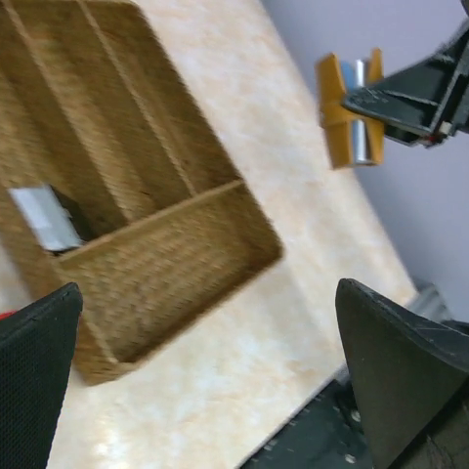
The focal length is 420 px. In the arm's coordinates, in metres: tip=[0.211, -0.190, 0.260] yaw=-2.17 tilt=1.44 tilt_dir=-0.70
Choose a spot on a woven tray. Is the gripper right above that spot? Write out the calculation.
Woven tray: pixel (59, 100)
Going straight down, the gripper lands at: (22, 393)
Offset right in the image ≈ -0.040 m (measured parallel to the ground, though from here the point appears right of the landing spot)
Offset up in the image ≈ 0.233 m
Image right, in the arm's axes = (cos(yaw), sin(yaw)) = (cos(-2.17), sin(-2.17)) = (-0.564, -0.826)
Image up, in the arm's axes = (-sin(yaw), cos(yaw)) = (0.826, -0.564)
Move = offset right × image right + offset up × image up = -0.040 × (-0.564, -0.826) + 0.233 × (0.826, -0.564) = (0.215, -0.098) m
Target = tip + move = (0.211, -0.190) + (0.215, -0.098) = (0.426, -0.288) m
Length of the move = √(0.215² + (-0.098)²) = 0.236 m
Lined up (within 0.02 m)? 0.236 ≥ 0.02, so no
